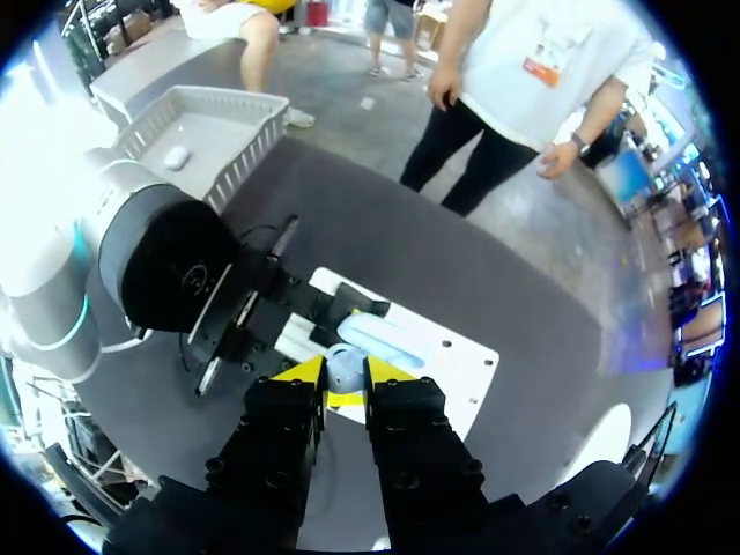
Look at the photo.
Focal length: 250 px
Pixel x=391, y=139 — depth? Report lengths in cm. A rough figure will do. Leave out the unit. 135
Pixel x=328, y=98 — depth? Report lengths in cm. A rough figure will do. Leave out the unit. 142
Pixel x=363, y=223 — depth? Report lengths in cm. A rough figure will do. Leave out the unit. 34
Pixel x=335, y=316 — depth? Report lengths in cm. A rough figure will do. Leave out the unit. 14
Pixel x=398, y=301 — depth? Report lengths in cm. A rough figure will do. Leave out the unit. 32
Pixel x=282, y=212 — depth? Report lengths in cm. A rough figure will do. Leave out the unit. 33
